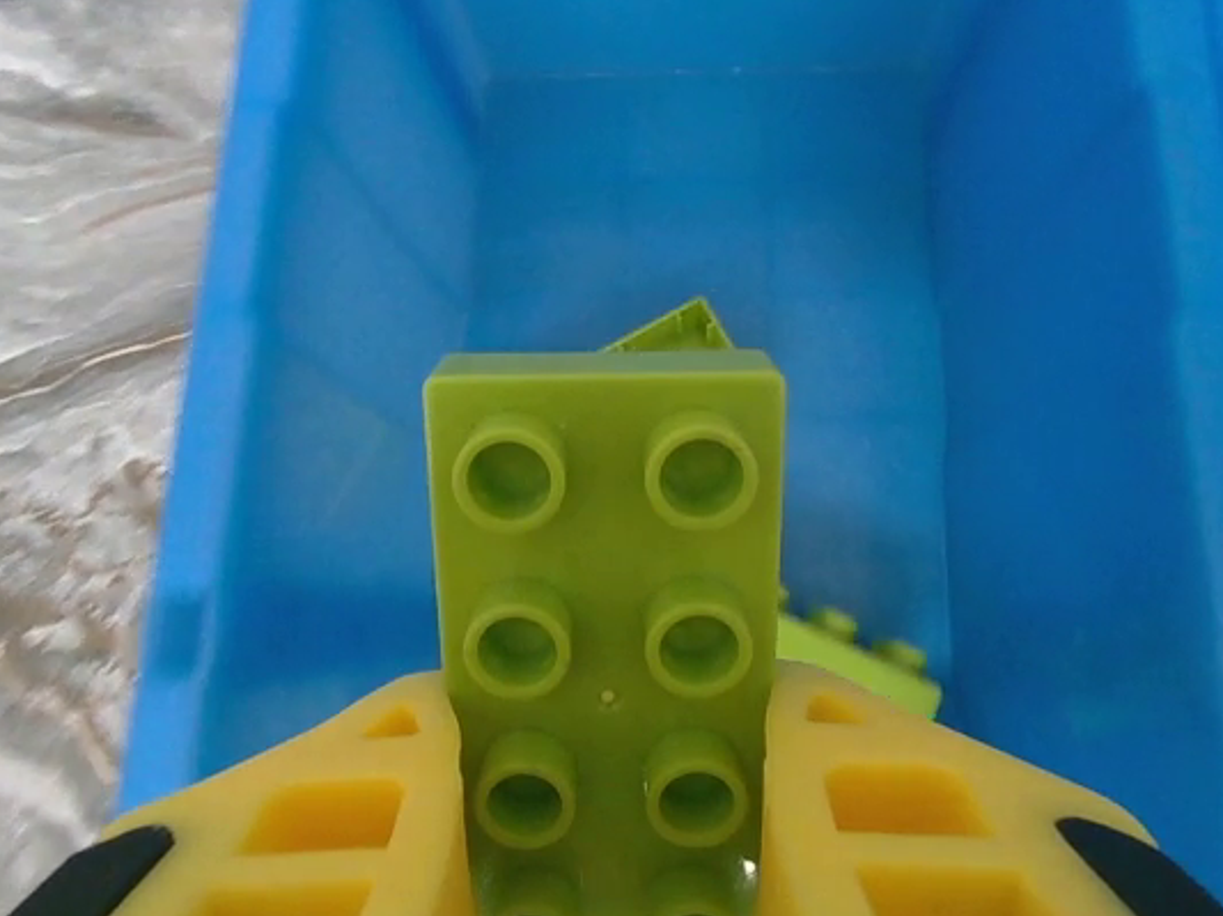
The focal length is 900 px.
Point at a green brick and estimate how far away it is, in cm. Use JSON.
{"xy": [604, 485], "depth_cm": 7.6}
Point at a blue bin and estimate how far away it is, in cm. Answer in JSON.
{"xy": [868, 90], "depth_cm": 25.0}
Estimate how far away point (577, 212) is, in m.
0.252
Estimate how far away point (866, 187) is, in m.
0.245
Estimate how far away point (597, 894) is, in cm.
8.6
